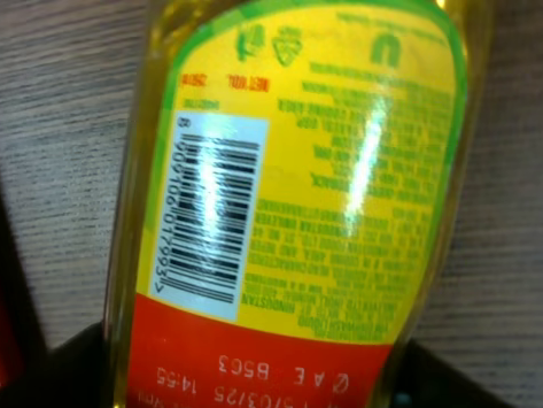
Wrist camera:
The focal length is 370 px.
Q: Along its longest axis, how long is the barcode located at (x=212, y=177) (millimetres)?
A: I make the barcode located at (x=212, y=177) about 34 mm.
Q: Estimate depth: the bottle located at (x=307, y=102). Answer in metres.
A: About 0.060 m from the camera.
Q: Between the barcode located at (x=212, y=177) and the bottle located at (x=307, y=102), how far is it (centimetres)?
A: Roughly 2.0 cm in a straight line.
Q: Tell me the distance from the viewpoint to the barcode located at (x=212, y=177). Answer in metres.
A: Depth: 0.063 m.
